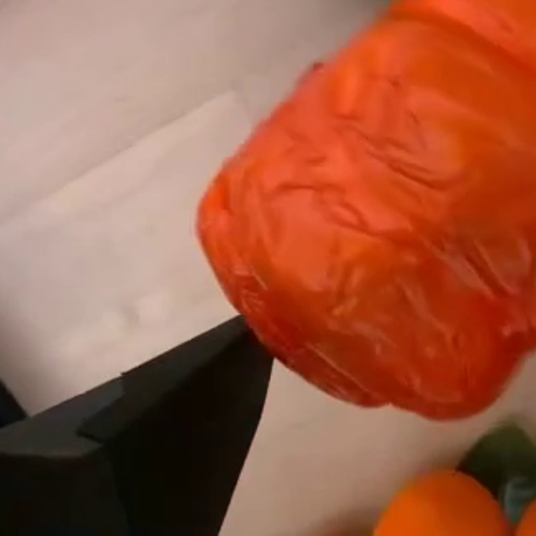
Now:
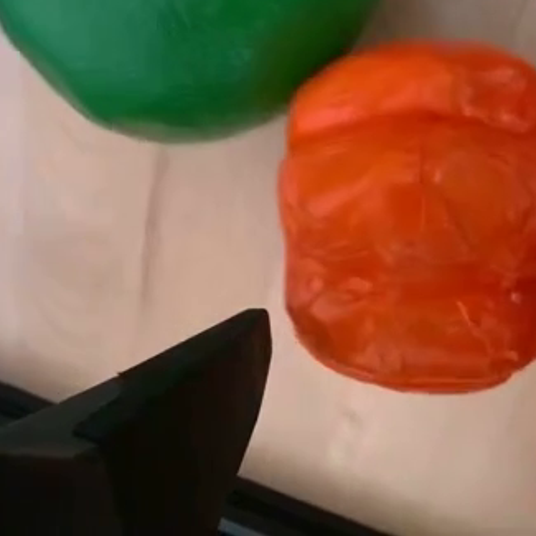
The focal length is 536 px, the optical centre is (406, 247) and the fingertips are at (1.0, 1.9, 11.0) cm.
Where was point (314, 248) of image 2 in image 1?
[365, 134]
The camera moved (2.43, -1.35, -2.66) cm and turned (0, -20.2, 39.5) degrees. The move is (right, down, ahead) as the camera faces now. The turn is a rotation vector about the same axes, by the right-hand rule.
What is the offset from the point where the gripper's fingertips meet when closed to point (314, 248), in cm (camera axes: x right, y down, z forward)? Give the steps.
Match in image 1: (365, 134)
Lens distortion: small
Without the rotation = (365, 134) rotated by (0, 20.2, -39.5) degrees = (478, 122)
Disparity in x = 478 − 314 = 164 px
Pixels from centre = 478 − 406 = 72 px
Depth = (focal length × move right − pixels from centre × move ahead) ÷ disparity = (536 × 2.43 − 72 × (-2.66)) ÷ 164 = (1302.48 − (-191.52)) ÷ 164 = 1494 ÷ 164 = 9.1 cm
Right of the camera = (x − centre x) × depth ÷ focal length = (314 − 406) × 9.1 ÷ 536 = -1.6 cm
Down from the camera = (y − centre y) × depth ÷ focal length = (248 − 247) × 9.1 ÷ 536 = 0.0 cm
Offset = (right, down, depth) − fingertips = (-1.6, 0.0, 9.1) − (1.0, 1.9, 11.0) = (-2.6, -1.9, -1.9) cm
Would the fingertips close on that exact spot? no
